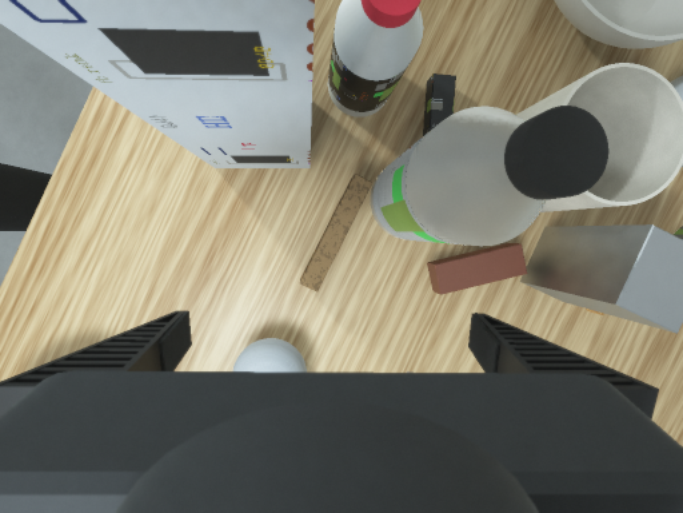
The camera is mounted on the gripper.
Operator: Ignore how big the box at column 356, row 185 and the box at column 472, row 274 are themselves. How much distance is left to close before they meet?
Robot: 0.074 m
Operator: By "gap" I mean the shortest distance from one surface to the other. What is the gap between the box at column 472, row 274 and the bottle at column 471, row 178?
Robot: 0.021 m
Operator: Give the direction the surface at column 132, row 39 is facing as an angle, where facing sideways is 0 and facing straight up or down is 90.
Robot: 0 degrees
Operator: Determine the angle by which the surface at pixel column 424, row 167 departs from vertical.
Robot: 25 degrees
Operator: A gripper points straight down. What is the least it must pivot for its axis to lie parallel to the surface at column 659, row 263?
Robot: 90 degrees
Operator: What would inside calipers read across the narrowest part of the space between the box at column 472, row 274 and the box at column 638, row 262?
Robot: 0.008 m
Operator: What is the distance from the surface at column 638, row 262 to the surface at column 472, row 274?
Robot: 0.114 m
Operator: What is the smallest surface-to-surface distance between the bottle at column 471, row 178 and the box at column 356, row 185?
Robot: 0.004 m
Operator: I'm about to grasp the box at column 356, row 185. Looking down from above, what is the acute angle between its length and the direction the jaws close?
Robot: 64 degrees
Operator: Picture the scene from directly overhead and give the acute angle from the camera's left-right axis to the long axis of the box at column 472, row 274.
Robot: 13 degrees
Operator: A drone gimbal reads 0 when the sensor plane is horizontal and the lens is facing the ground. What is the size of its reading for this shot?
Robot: 6 degrees
